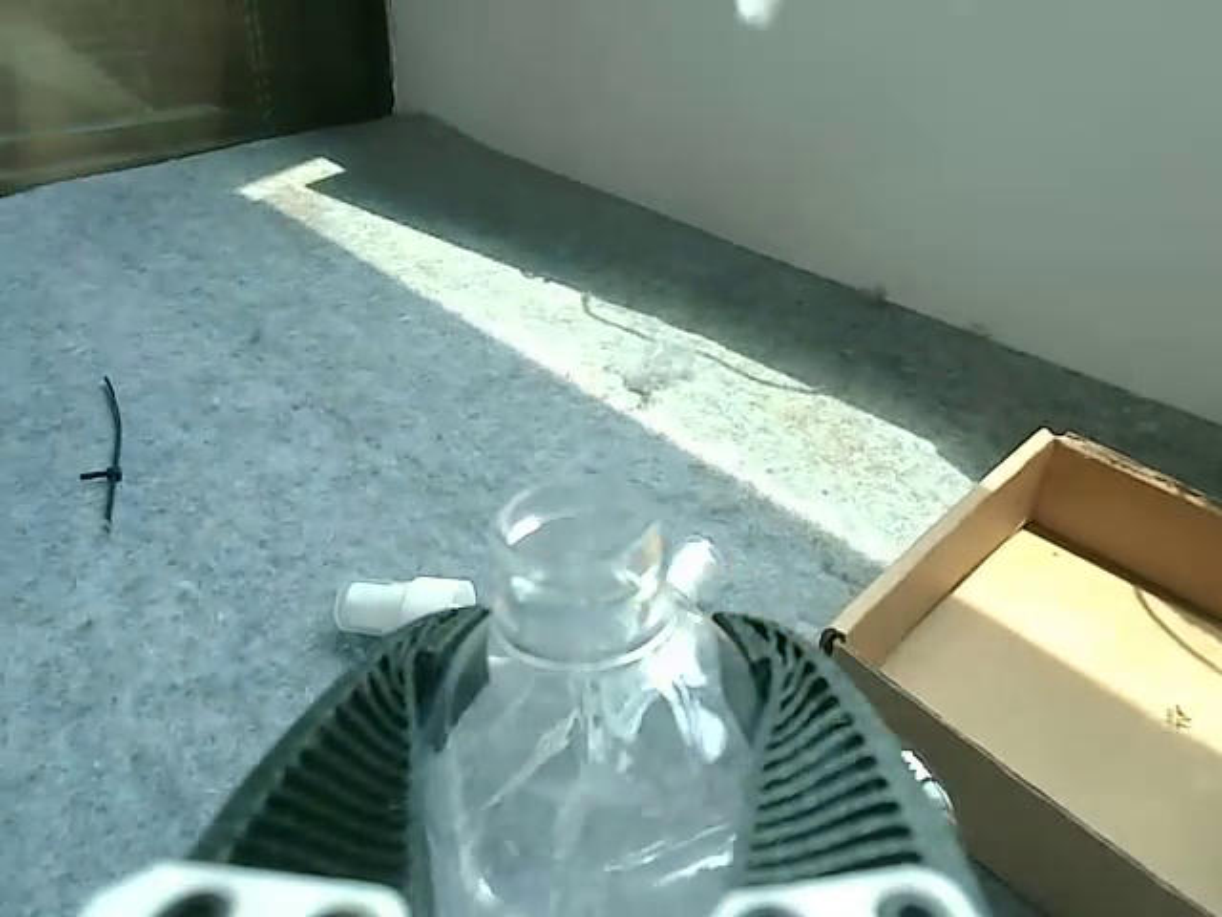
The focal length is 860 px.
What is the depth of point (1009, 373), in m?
0.44
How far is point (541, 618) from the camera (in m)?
0.11
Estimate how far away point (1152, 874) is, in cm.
19.0
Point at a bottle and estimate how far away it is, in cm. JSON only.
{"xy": [587, 763], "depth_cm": 11.0}
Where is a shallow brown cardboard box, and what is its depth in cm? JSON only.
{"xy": [1037, 648], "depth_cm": 29.0}
